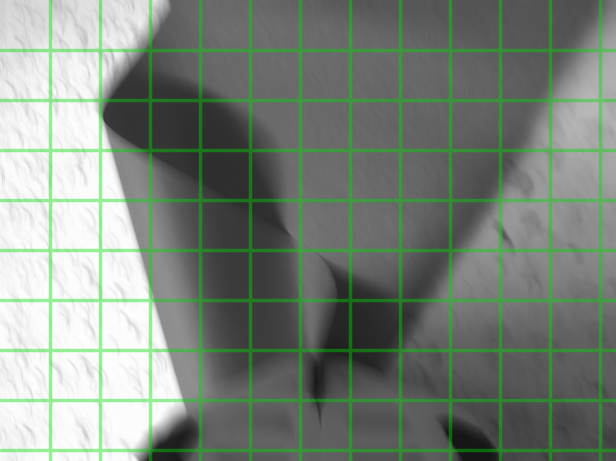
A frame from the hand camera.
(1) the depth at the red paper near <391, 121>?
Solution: 8.1 centimeters
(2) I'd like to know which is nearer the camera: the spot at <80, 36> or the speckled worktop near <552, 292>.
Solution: The speckled worktop near <552, 292>
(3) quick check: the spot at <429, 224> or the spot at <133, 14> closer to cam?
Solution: The spot at <429, 224>
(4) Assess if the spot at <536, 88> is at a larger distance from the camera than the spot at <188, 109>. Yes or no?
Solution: No
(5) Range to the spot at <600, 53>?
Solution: 6.6 centimeters
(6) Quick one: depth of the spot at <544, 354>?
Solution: 7.3 centimeters
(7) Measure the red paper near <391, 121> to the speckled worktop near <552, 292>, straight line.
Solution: 4.6 centimeters
